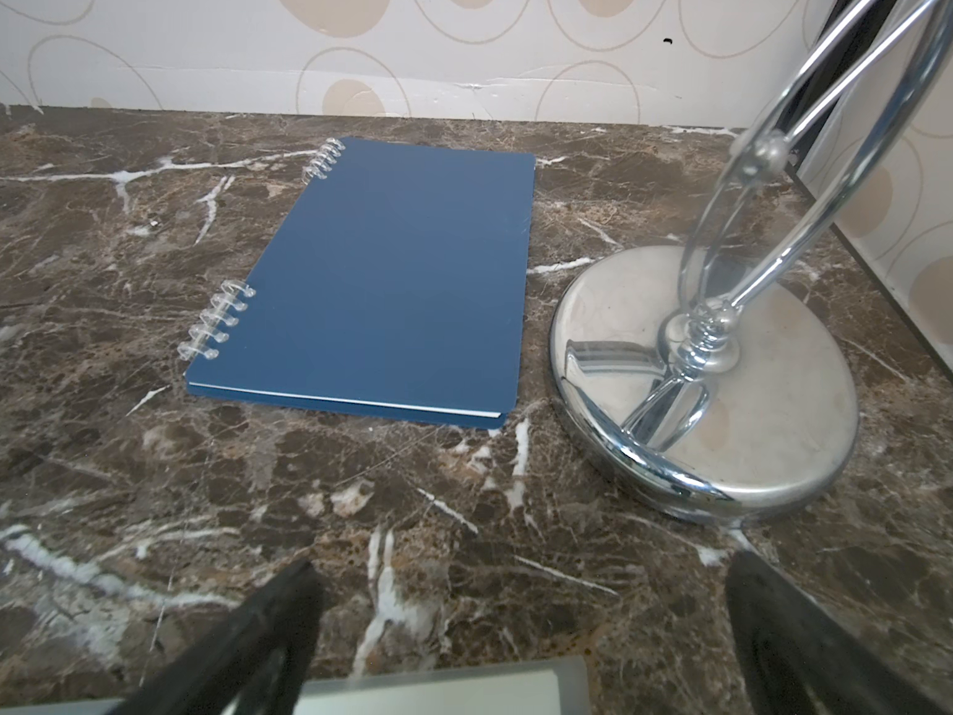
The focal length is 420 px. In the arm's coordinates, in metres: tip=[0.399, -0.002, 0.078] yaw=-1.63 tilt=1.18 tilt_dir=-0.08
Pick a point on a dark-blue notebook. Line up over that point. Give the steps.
Dark-blue notebook: pixel (392, 280)
Where the gripper would land: (512, 632)
Error right in the picture ≈ -0.071 m
Error up in the picture ≈ 0.150 m
Picture right, in the arm's axes = (cos(yaw), sin(yaw)) = (cos(-1.63), sin(-1.63)) = (-0.059, -0.998)
Picture up, in the arm's axes = (-sin(yaw), cos(yaw)) = (0.998, -0.059)
Move = error right × picture right + error up × picture up = -0.071 × (-0.059, -0.998) + 0.150 × (0.998, -0.059) = (0.154, 0.062) m
Target = tip + move = (0.399, -0.002) + (0.154, 0.062) = (0.553, 0.060) m
Length of the move = √(0.154² + 0.062²) = 0.166 m
Lined up before the move (within 0.02 m)? 0.166 ≥ 0.02, so no
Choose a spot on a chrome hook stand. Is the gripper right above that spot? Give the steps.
Chrome hook stand: pixel (707, 385)
Where the gripper would land: (512, 632)
Error right in the picture ≈ 0.083 m
Error up in the picture ≈ 0.083 m
Picture right, in the arm's axes = (cos(yaw), sin(yaw)) = (cos(-1.63), sin(-1.63)) = (-0.059, -0.998)
Picture up, in the arm's axes = (-sin(yaw), cos(yaw)) = (0.998, -0.059)
Move = error right × picture right + error up × picture up = 0.083 × (-0.059, -0.998) + 0.083 × (0.998, -0.059) = (0.078, -0.088) m
Target = tip + move = (0.399, -0.002) + (0.078, -0.088) = (0.477, -0.090) m
Length of the move = √(0.078² + (-0.088)²) = 0.118 m
Lined up (within 0.02 m)? 0.118 ≥ 0.02, so no
